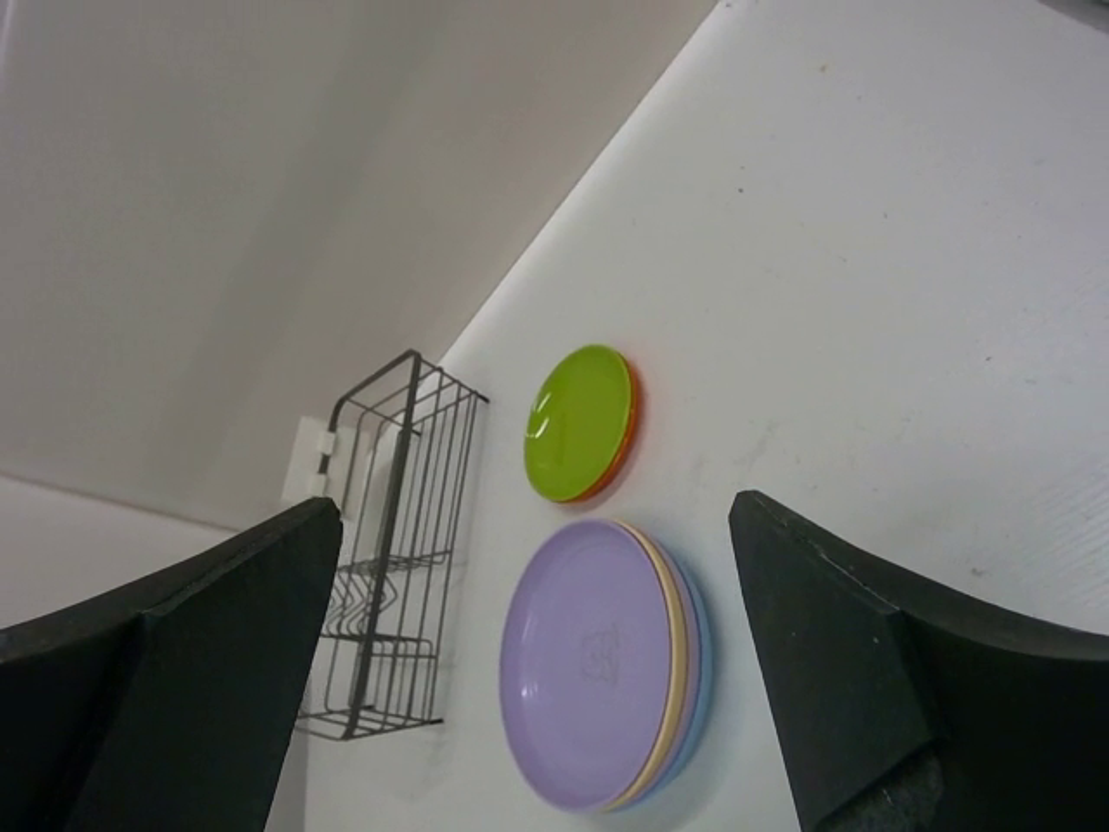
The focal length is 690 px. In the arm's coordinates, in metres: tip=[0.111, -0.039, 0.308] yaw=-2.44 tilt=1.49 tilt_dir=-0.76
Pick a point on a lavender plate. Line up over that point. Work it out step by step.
Lavender plate: at (586, 645)
Where the gripper would land: (1066, 676)
Gap right in the image ≈ -0.293 m
Gap up in the image ≈ 0.068 m
Image right, in the arm's axes = (cos(yaw), sin(yaw)) = (cos(-2.44), sin(-2.44)) = (-0.764, -0.645)
Image up, in the arm's axes = (-sin(yaw), cos(yaw)) = (0.645, -0.764)
Move = gap right · image right + gap up · image up = -0.293 · (-0.764, -0.645) + 0.068 · (0.645, -0.764) = (0.268, 0.137) m
Goal = tip + move = (0.111, -0.039) + (0.268, 0.137) = (0.379, 0.098) m
Length of the move = √(0.268² + 0.137²) = 0.301 m
Lined up to begin with (within 0.02 m)? 0.301 ≥ 0.02, so no
